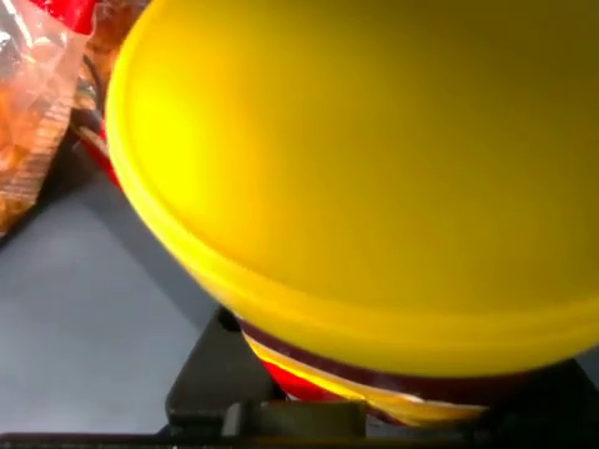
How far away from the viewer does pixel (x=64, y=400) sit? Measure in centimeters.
about 23.5 centimeters

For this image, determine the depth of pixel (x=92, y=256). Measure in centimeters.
about 29.0 centimeters

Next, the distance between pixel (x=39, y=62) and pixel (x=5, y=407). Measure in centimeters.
about 18.9 centimeters

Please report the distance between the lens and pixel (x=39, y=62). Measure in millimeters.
about 237 millimeters

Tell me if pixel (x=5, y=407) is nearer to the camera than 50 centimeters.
yep

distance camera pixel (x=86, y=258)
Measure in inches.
about 11.4 inches

